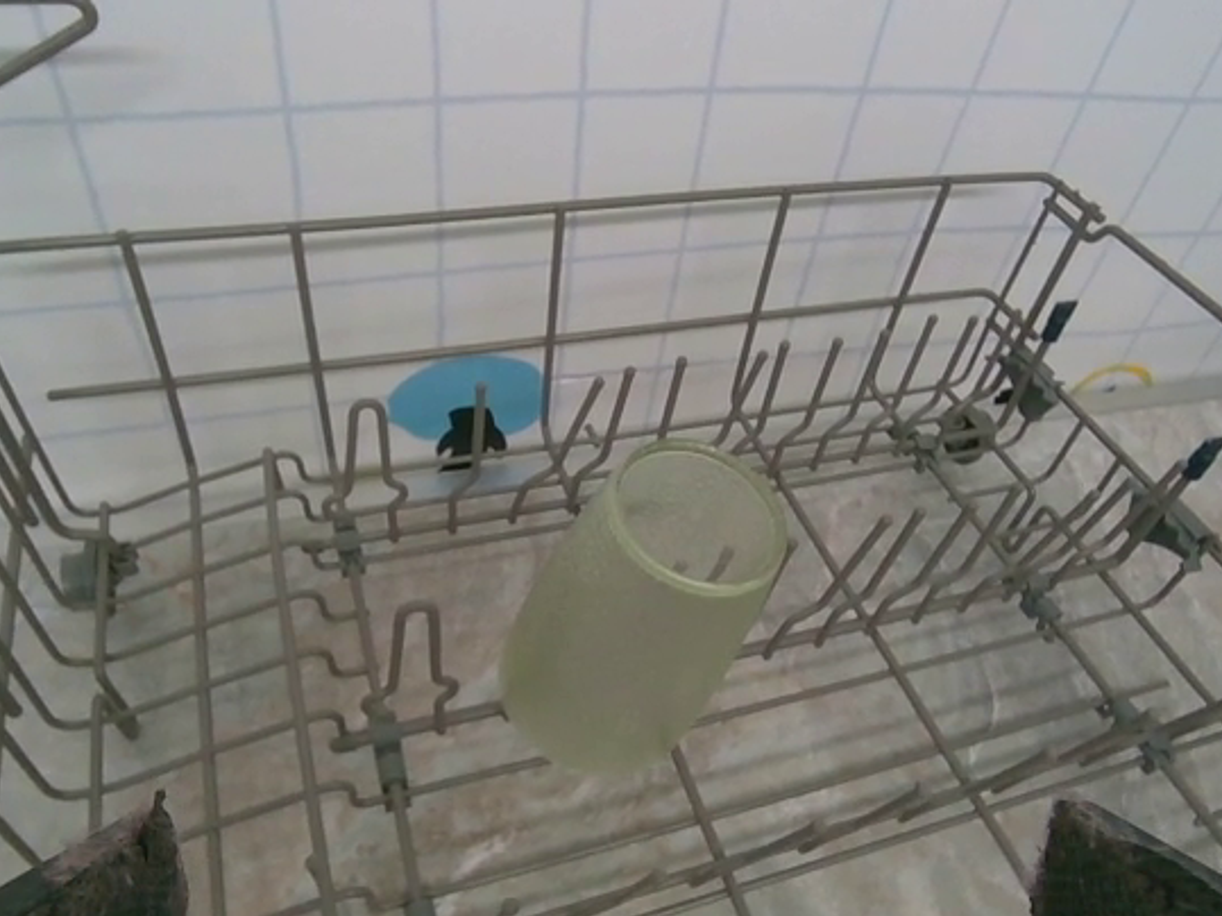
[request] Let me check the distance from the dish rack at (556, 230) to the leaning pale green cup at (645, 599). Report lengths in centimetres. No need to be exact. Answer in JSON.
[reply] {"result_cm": 22}
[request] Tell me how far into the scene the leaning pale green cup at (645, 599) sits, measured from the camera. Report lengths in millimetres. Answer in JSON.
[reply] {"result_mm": 258}
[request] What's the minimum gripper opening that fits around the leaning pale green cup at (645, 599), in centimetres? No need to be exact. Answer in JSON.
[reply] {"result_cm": 7}
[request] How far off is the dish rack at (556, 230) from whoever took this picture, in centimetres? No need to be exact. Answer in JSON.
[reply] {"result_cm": 40}
